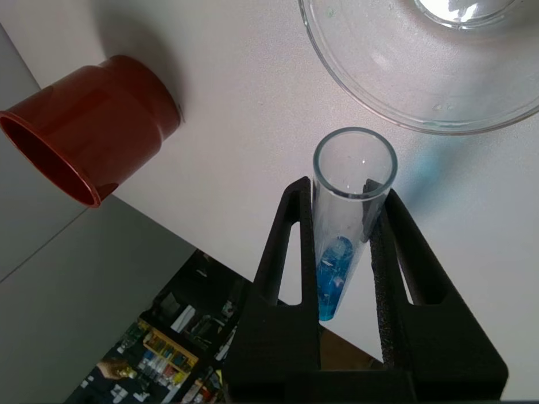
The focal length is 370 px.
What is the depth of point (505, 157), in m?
0.17
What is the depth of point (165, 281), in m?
0.92
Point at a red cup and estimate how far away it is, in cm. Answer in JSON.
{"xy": [89, 128], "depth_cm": 23.6}
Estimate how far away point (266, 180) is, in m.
0.30
